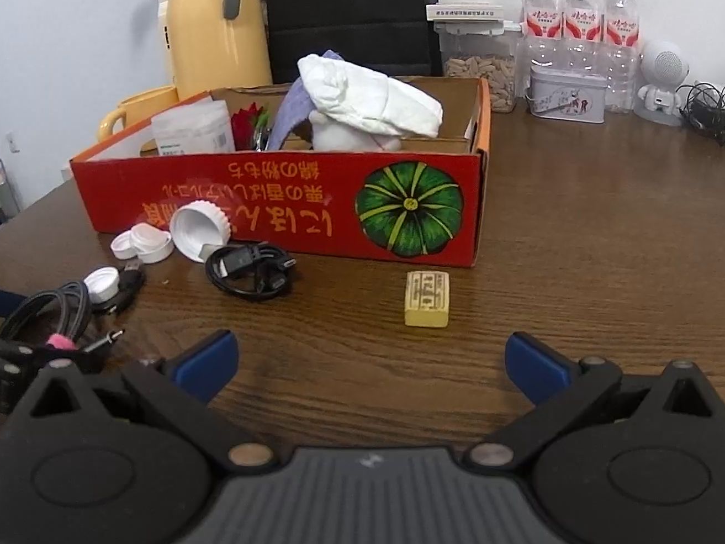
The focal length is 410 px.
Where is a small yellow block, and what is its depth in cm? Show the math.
Location: (428, 286)
Endpoints: (405, 299), (449, 299)
Size in the image = 449 - 405 = 44 px
Real size ~ 2.2 cm
Depth = focal length * real size / size in the image = 410 * 2.2 / 44 = 20.5 cm
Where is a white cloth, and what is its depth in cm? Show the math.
Location: (358, 96)
Endpoints: (301, 77), (440, 125)
Size in the image = sqrt((440 - 301)**2 + (125 - 77)**2) = 147 px
Real size ~ 10.4 cm
Depth = focal length * real size / size in the image = 410 * 10.4 / 147 = 29.0 cm
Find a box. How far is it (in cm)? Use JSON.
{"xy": [413, 204], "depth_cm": 21.9}
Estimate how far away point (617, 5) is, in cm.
46.0
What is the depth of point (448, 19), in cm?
45.4
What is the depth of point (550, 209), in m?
0.291
